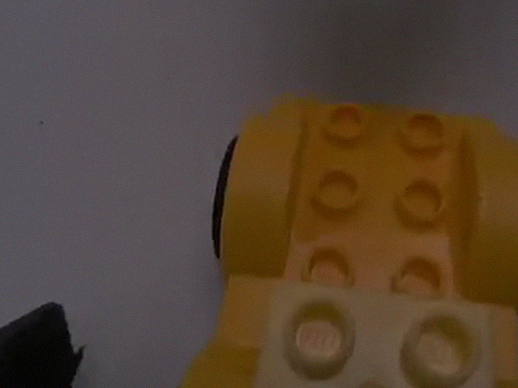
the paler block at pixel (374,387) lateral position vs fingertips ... 0.006 meters to the right
